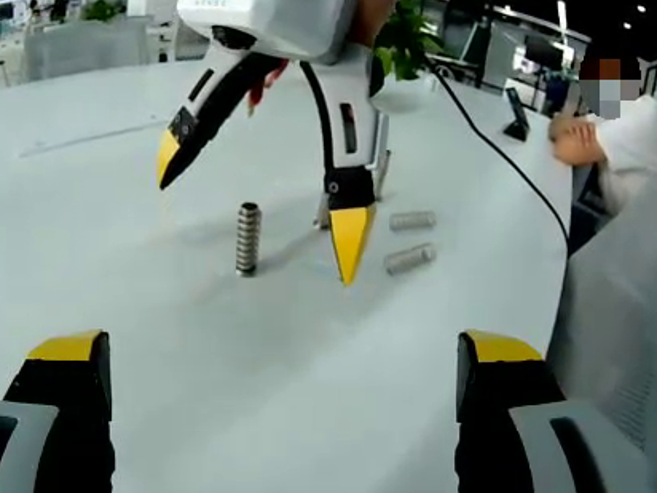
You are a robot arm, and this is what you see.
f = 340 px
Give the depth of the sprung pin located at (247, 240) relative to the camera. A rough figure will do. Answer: Maybe 23 cm.
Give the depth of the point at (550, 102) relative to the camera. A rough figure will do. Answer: Maybe 438 cm.
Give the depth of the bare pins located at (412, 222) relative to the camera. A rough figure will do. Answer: Maybe 34 cm.
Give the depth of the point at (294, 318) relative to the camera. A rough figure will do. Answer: Maybe 23 cm.
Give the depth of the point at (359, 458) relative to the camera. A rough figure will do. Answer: Maybe 16 cm.
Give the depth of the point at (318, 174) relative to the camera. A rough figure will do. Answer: Maybe 41 cm.
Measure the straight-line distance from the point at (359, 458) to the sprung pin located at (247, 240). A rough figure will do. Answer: Best guess: 16 cm.
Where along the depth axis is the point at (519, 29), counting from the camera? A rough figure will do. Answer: Approximately 470 cm.
